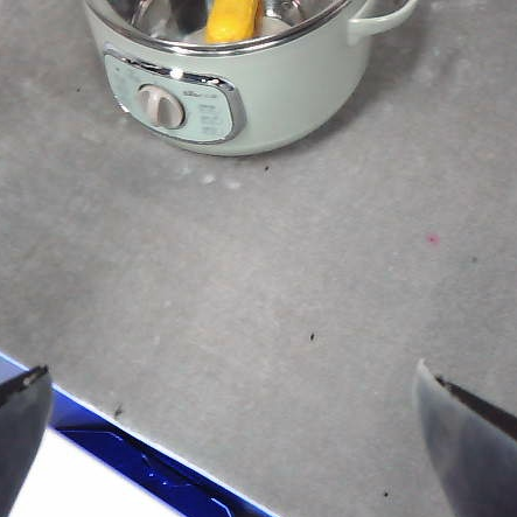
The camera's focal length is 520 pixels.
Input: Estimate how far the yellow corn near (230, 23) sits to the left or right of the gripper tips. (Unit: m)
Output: Left: 0.010 m.
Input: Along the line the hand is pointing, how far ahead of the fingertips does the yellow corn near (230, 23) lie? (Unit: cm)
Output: 36.6 cm.
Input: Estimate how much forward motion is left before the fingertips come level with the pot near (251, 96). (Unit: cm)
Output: 30.4 cm.
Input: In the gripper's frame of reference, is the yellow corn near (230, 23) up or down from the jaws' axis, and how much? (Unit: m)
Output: Up: 0.110 m.
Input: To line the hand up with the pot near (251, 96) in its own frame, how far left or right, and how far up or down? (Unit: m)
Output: Right: 0.006 m, up: 0.057 m.
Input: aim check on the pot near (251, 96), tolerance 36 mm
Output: No.
